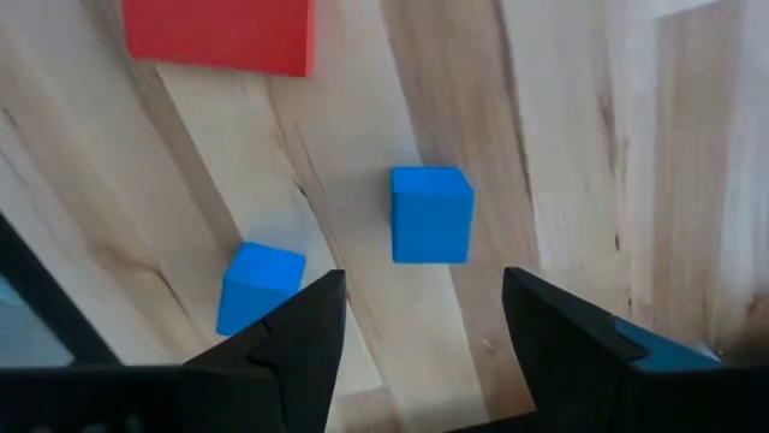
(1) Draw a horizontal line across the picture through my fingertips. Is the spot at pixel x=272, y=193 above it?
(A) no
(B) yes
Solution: (B) yes
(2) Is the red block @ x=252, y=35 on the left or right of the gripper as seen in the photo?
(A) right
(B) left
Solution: (B) left
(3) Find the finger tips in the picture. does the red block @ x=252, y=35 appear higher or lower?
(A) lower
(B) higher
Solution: (B) higher
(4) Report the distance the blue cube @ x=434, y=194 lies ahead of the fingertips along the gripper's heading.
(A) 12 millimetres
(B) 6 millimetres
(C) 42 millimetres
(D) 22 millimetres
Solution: (C) 42 millimetres
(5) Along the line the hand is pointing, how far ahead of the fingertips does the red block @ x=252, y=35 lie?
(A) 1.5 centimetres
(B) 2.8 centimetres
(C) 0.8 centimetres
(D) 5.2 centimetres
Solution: (D) 5.2 centimetres
